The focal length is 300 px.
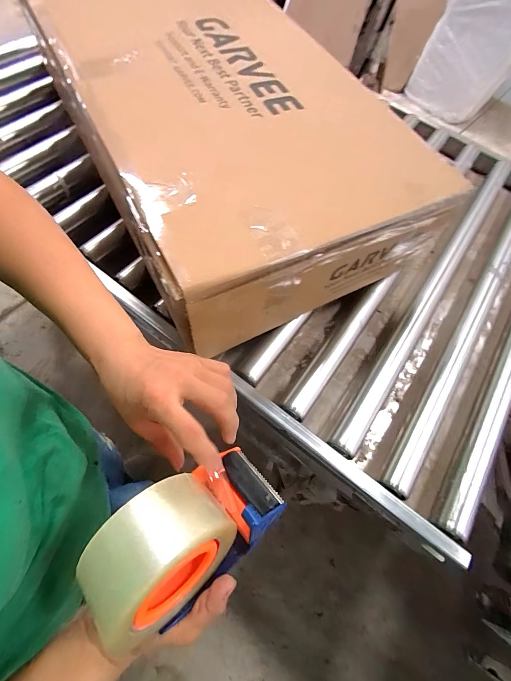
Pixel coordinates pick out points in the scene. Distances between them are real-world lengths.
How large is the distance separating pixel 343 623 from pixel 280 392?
1043 mm

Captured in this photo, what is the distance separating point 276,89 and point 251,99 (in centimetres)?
5.0

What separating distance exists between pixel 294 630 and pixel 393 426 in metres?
0.952

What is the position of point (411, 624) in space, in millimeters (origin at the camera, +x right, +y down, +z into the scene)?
(548, 1000, 1064)

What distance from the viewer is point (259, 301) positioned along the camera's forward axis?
0.393 metres

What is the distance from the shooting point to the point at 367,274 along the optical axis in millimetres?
515

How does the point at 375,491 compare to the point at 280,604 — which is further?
the point at 280,604

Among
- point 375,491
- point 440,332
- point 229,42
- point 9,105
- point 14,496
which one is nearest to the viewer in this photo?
point 14,496

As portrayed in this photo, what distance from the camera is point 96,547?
0.684ft

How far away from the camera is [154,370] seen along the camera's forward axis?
0.821 feet

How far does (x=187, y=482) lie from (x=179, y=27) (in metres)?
0.740

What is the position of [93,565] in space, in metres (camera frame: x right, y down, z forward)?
(-0.110, 0.153, 0.206)

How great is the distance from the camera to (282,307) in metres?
0.446

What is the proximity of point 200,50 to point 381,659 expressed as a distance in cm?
172.6

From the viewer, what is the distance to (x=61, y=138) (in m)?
0.735

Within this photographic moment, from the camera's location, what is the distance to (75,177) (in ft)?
2.174

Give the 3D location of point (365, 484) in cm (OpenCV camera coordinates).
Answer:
(16.4, 21.6, 45.3)

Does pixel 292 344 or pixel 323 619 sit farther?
pixel 323 619

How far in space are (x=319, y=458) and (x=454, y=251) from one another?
56.4 cm

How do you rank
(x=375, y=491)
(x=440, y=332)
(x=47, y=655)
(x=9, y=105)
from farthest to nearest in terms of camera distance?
(x=9, y=105) → (x=440, y=332) → (x=375, y=491) → (x=47, y=655)

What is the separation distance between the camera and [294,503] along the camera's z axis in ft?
3.886

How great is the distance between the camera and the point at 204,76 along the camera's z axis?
1.585 feet

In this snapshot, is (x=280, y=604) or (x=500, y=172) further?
(x=280, y=604)
